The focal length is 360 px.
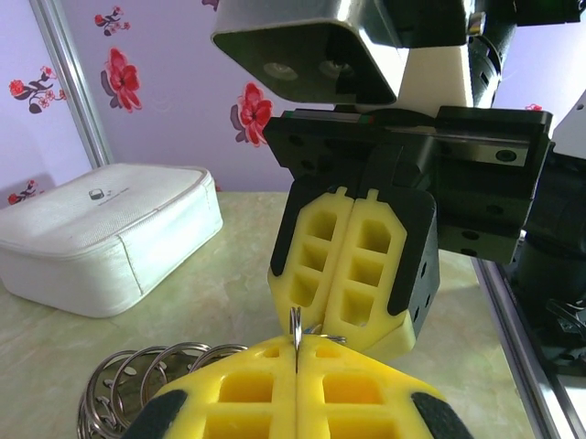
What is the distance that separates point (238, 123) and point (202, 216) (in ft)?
0.83

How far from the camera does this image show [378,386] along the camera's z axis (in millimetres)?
68

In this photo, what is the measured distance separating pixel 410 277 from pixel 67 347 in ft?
1.31

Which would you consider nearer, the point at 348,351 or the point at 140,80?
the point at 348,351

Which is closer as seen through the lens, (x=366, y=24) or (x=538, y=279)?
(x=366, y=24)

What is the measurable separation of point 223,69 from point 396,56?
63.0cm

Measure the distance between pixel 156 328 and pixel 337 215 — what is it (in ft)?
1.09

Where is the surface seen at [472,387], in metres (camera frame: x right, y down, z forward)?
(0.148, 0.139, 0.293)

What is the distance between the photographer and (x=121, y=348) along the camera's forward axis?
1.207 feet

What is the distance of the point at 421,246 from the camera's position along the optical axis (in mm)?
110

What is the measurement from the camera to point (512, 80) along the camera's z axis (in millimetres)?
562

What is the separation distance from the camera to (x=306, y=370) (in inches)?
2.82

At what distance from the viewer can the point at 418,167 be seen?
118mm

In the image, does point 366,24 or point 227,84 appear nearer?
point 366,24

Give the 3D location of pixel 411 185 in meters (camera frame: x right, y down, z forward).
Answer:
(0.039, -0.011, 0.117)

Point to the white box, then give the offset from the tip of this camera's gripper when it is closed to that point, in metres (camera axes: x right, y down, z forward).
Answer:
(101, 238), offset (-0.209, -0.009, 0.293)

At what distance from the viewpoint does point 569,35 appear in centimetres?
52.2

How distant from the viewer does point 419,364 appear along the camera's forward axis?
1.042 ft
